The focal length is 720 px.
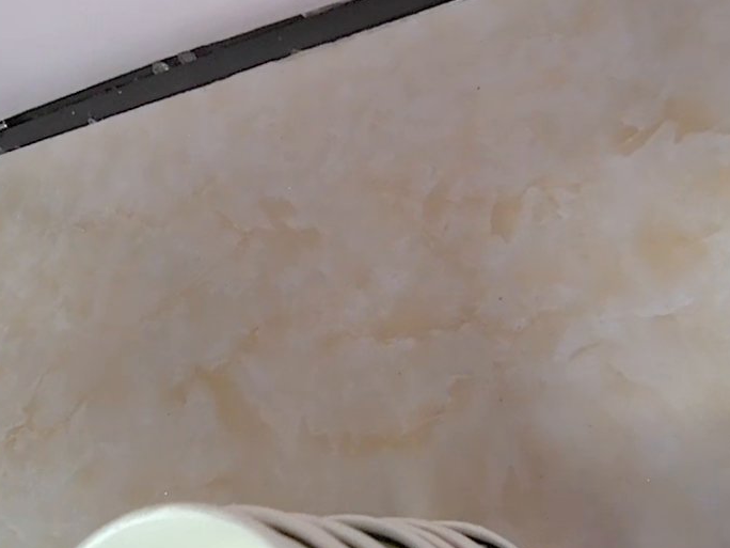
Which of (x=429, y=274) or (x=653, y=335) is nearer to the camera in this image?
(x=653, y=335)

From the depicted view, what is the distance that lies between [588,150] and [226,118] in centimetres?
22.5

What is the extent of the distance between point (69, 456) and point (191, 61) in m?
0.260

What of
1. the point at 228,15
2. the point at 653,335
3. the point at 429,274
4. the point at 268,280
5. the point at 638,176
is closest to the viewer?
the point at 653,335

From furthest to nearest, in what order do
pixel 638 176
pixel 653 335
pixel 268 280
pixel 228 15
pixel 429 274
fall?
pixel 228 15 > pixel 268 280 > pixel 429 274 > pixel 638 176 > pixel 653 335

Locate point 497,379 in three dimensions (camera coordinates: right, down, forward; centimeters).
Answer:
(5.9, 4.5, 32.4)

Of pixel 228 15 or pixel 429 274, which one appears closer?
pixel 429 274

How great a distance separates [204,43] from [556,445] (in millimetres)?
350

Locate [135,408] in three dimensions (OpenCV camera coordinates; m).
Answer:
(-0.139, 0.076, 0.425)

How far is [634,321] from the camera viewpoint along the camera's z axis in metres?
0.303

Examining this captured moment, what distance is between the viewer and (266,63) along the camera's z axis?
446mm

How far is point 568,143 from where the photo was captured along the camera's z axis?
0.339 metres

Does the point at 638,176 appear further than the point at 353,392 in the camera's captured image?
No

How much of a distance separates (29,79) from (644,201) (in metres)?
0.456

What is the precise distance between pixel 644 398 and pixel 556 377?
0.119ft

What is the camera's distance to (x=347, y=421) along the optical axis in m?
0.355

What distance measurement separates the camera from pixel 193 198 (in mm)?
447

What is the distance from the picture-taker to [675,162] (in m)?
0.313

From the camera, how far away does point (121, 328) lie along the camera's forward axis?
0.450 metres

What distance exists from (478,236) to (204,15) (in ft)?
0.822

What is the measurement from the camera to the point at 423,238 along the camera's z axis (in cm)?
36.2

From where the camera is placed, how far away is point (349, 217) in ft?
1.269

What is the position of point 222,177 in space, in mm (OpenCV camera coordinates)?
(-88, -54, 441)
